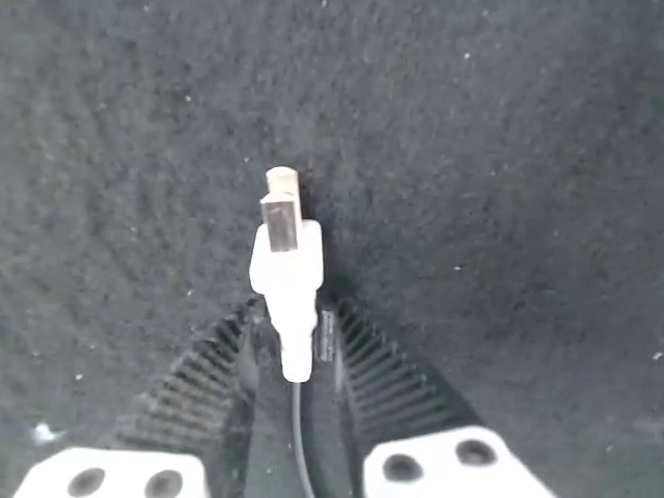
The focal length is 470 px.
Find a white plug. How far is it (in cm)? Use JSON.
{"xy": [286, 258], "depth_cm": 9.9}
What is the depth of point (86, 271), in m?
0.112
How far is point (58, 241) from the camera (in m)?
0.109
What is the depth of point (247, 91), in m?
0.096
